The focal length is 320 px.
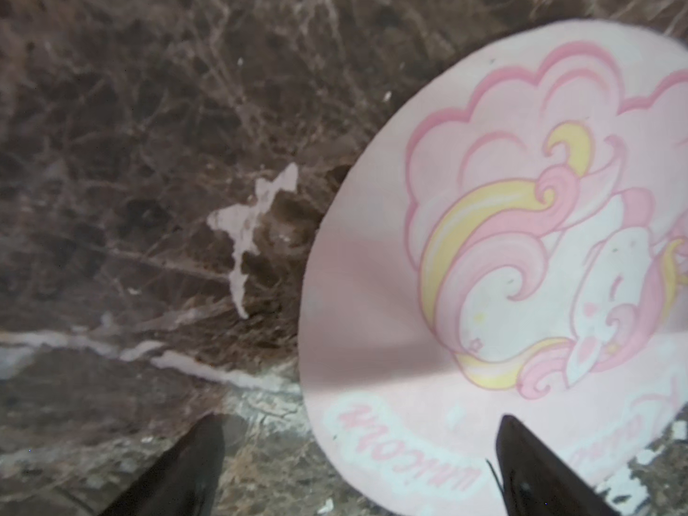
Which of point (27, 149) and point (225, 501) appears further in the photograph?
point (225, 501)

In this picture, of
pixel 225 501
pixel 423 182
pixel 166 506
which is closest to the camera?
pixel 166 506

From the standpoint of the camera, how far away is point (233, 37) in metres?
0.075

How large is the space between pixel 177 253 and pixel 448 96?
0.085 metres

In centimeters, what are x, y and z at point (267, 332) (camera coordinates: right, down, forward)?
(-2.3, 2.1, 9.9)

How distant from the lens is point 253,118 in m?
0.081

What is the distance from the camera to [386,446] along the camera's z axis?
0.119 m

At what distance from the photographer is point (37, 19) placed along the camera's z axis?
7.0 cm

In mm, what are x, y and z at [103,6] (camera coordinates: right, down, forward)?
(-52, -52, 71)

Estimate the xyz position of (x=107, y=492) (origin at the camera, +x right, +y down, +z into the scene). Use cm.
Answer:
(-7.5, 7.0, 10.6)

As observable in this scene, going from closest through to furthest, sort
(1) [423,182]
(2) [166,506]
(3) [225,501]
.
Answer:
(2) [166,506] → (1) [423,182] → (3) [225,501]

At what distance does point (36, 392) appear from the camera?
3.67 inches

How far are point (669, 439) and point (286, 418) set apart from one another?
0.183 meters

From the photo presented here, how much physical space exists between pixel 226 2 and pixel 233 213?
4.6cm

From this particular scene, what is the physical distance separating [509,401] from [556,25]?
0.394 ft

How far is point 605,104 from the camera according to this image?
93 millimetres

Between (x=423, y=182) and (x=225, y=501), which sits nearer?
(x=423, y=182)

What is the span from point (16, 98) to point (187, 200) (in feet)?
0.129

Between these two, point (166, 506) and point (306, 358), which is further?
point (306, 358)

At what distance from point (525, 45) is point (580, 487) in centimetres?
10.3

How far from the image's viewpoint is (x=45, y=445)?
0.098 meters

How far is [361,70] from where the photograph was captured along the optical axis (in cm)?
8.1

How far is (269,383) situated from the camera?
104 mm
